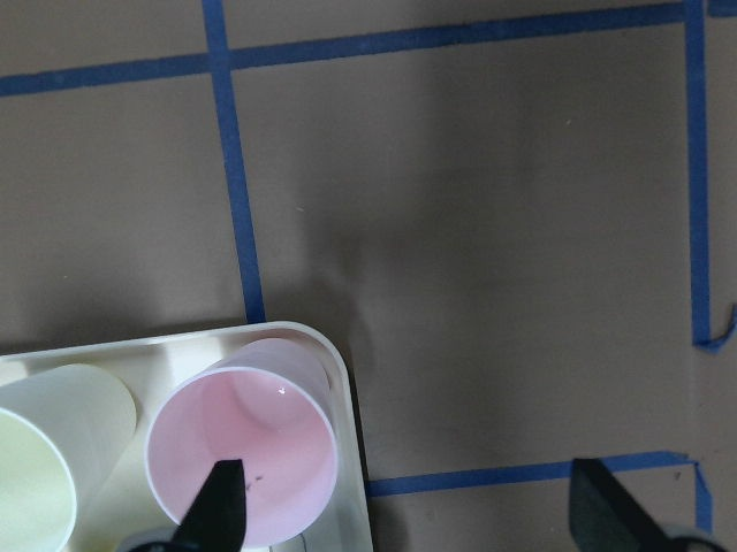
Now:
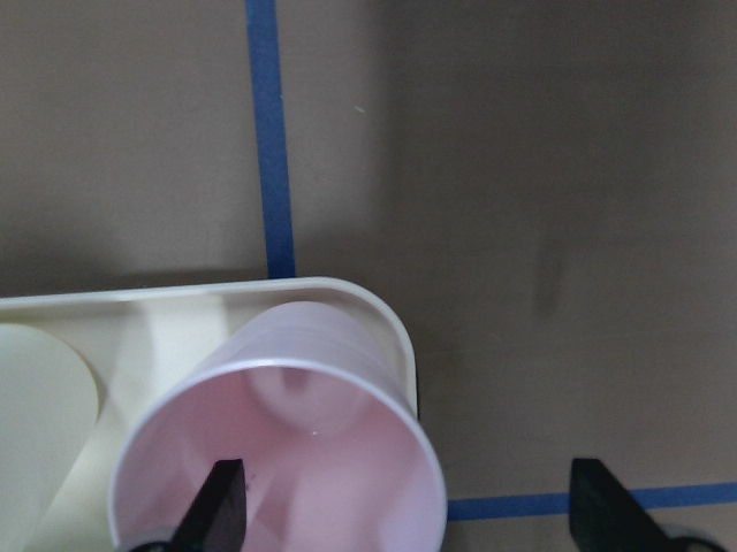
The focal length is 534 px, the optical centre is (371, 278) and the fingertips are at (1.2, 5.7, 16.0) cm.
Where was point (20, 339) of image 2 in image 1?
[84, 373]
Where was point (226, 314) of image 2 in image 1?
[219, 349]
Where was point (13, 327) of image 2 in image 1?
[77, 365]
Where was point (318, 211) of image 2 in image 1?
[279, 276]
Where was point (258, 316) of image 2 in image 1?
[239, 350]
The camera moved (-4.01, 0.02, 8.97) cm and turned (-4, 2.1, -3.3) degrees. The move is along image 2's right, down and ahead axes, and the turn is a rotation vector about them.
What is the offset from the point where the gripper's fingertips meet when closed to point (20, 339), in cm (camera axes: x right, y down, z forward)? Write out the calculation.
In image 1: (84, 373)
Lens distortion: small
Without the rotation = (84, 373) rotated by (4, -2.1, 3.3) degrees = (57, 319)
Parallax in x = 57 − 20 = 37 px
Pixels from centre = 57 − 371 = -314 px
Depth = (focal length × move right − pixels from centre × move ahead) ÷ parallax = (534 × (-4.01) − (-314) × 8.97) ÷ 37 = (-2141.34 − (-2816.58)) ÷ 37 = 675.24 ÷ 37 = 18.2 cm
Right of the camera = (x − centre x) × depth ÷ focal length = (20 − 371) × 18.2 ÷ 534 = -12.0 cm
Down from the camera = (y − centre y) × depth ÷ focal length = (339 − 278) × 18.2 ÷ 534 = 2.1 cm
Offset = (right, down, depth) − fingertips = (-12.0, 2.1, 18.2) − (1.2, 5.7, 16.0) = (-13.2, -3.6, 2.2) cm
Is that point where the fingertips would close? no
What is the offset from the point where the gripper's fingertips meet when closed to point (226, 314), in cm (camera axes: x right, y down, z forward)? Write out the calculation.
In image 1: (219, 349)
Lens distortion: small
Without the rotation = (219, 349) rotated by (4, -2.1, 3.3) degrees = (196, 303)
Parallax in x = 196 − 226 = -30 px
Pixels from centre = 196 − 371 = -175 px
Depth = (focal length × move right − pixels from centre × move ahead) ÷ parallax = (534 × (-4.01) − (-175) × 8.97) ÷ (-30) = (-2141.34 − (-1569.75)) ÷ (-30) = -571.59 ÷ (-30) = 19.1 cm
Right of the camera = (x − centre x) × depth ÷ focal length = (226 − 371) × 19.1 ÷ 534 = -5.2 cm
Down from the camera = (y − centre y) × depth ÷ focal length = (314 − 278) × 19.1 ÷ 534 = 1.3 cm
Offset = (right, down, depth) − fingertips = (-5.2, 1.3, 19.1) − (1.2, 5.7, 16.0) = (-6.4, -4.4, 3.1) cm
Is that point where the fingertips would close? no
